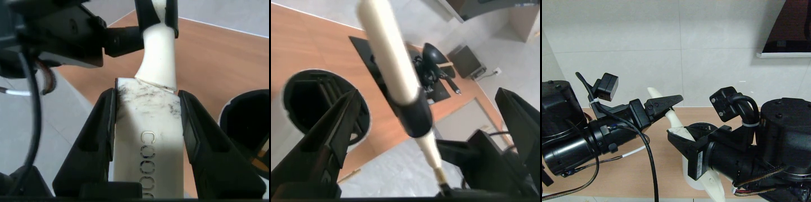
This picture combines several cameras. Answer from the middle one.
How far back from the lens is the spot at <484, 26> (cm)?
154.0 cm
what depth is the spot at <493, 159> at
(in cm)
18.0 cm
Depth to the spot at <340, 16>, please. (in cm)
82.7 cm
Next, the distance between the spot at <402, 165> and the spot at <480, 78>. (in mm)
1206 mm
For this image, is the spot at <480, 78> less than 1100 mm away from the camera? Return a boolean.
false
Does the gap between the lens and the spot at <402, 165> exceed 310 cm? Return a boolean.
false
